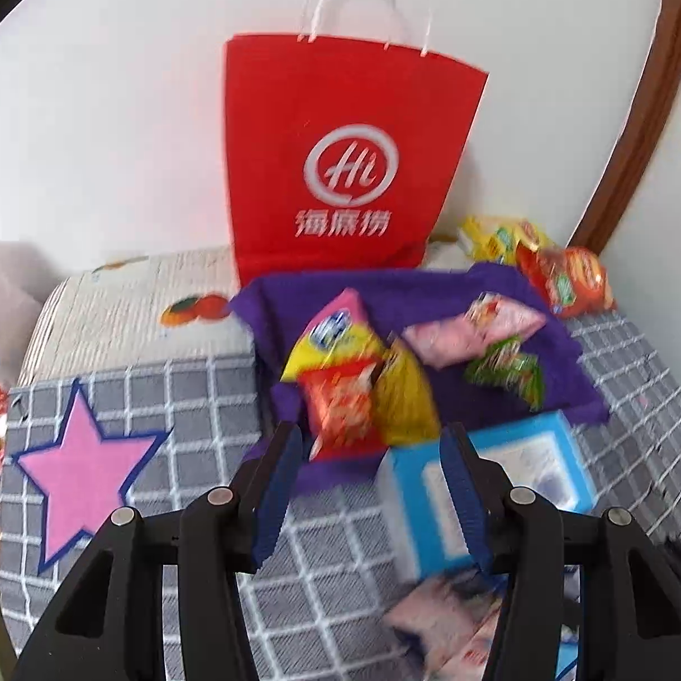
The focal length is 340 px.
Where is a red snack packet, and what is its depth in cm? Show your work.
Location: (337, 392)
Edge pixels: (336, 364), (350, 456)
Size in pixels = √((350 − 336)² + (456 − 364)²) = 93 px
True size ≈ 6.7 cm
Distance = focal length × true size ÷ size in pixels = 340 × 6.7 ÷ 93 = 24.5 cm
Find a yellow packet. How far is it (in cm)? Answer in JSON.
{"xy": [405, 417], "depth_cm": 24.5}
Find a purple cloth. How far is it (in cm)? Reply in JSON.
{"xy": [275, 306], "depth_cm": 33.7}
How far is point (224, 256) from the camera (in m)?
0.41
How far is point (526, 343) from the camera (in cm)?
37.6
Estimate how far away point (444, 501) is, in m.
0.20
